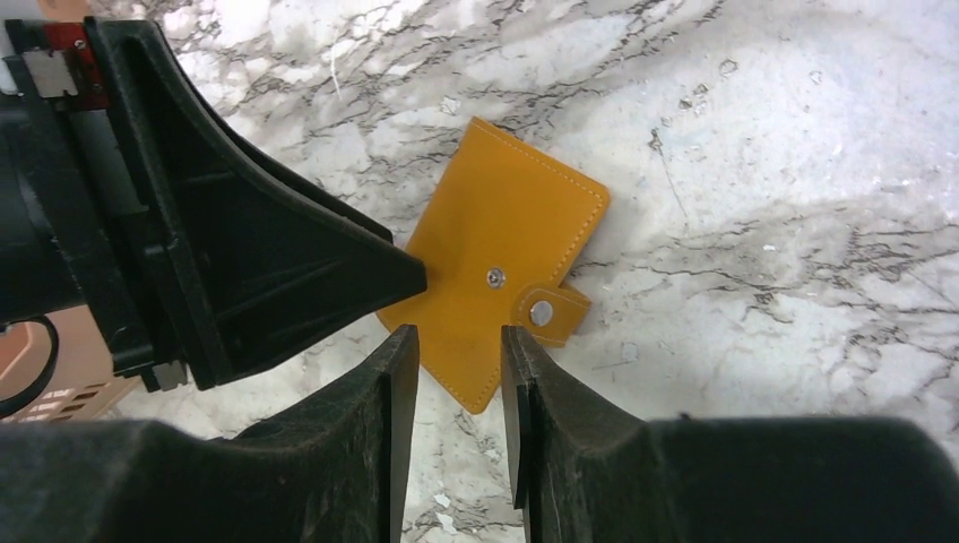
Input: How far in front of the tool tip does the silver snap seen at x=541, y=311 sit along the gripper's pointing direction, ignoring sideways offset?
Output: 2.6 cm.
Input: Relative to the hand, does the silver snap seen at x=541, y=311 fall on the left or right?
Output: Right.
